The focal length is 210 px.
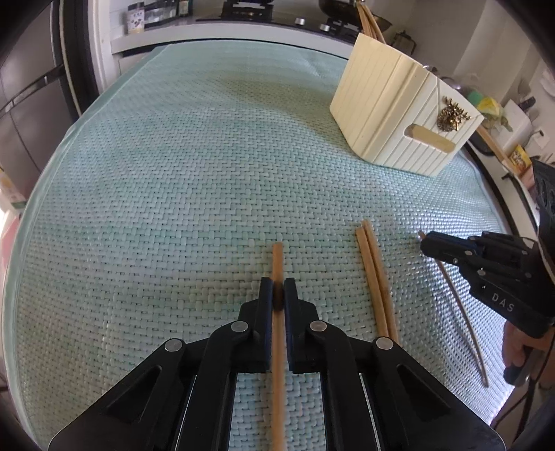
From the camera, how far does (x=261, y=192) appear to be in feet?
0.533

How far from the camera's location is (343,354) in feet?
0.203

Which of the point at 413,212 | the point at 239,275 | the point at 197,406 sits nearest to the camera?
the point at 197,406

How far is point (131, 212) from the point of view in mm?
134

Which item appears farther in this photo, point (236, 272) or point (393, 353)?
point (236, 272)

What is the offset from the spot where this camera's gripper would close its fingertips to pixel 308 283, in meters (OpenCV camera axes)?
(0.021, 0.000, 0.004)

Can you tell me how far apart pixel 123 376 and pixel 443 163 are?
380 millimetres

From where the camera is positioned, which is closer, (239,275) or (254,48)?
(239,275)

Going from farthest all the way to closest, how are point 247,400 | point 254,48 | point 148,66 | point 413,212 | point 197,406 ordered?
1. point 254,48
2. point 148,66
3. point 413,212
4. point 247,400
5. point 197,406

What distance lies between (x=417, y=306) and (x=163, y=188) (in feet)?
0.732

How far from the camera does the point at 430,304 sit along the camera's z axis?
139mm

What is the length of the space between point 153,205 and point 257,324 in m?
0.117

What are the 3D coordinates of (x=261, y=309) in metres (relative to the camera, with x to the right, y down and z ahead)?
(-0.007, 0.035, 0.090)

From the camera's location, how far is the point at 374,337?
122mm

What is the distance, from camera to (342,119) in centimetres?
22.5

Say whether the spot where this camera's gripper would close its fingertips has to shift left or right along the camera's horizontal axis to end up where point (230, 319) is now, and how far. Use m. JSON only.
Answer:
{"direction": "left", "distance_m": 0.026}

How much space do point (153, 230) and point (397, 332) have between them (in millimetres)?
189

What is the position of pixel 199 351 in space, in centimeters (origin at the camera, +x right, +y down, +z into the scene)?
(-2.9, 4.6, 6.8)

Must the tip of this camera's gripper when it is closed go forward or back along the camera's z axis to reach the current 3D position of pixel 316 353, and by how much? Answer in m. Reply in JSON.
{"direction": "back", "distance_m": 0.062}

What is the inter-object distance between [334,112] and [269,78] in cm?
13.3

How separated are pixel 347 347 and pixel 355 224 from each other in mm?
118

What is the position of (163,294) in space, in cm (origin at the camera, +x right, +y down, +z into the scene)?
(-6.8, 3.9, 11.3)

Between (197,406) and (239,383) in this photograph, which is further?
(239,383)

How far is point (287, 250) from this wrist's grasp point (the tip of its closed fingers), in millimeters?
26

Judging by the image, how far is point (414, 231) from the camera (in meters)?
0.177

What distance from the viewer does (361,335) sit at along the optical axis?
0.400 ft

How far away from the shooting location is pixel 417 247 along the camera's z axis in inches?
6.59
